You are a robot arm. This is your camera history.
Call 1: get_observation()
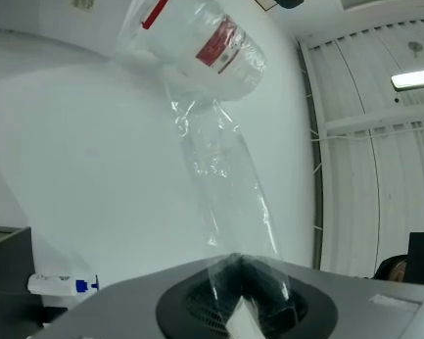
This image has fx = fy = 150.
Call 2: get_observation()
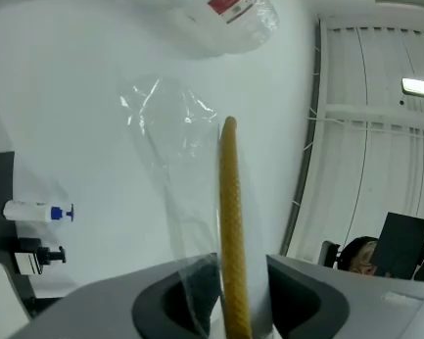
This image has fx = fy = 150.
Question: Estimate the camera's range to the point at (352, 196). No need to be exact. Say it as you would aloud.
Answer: One thousand one hundred six millimetres.

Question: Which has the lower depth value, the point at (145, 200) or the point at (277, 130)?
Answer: The point at (145, 200).

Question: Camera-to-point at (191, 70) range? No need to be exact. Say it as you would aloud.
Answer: Four hundred ninety-nine millimetres.

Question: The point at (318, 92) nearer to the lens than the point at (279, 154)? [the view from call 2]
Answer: No.

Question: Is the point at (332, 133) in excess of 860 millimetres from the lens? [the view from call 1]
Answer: Yes.

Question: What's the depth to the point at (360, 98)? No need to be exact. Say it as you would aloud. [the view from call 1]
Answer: One thousand one hundred sixty-six millimetres.

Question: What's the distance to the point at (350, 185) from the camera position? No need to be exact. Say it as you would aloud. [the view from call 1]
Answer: One thousand one hundred forty-six millimetres.

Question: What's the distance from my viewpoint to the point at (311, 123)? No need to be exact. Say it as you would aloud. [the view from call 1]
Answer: One thousand five hundred eighty-two millimetres.

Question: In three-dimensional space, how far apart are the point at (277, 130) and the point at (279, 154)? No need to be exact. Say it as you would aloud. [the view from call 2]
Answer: One hundred ninety-three millimetres.

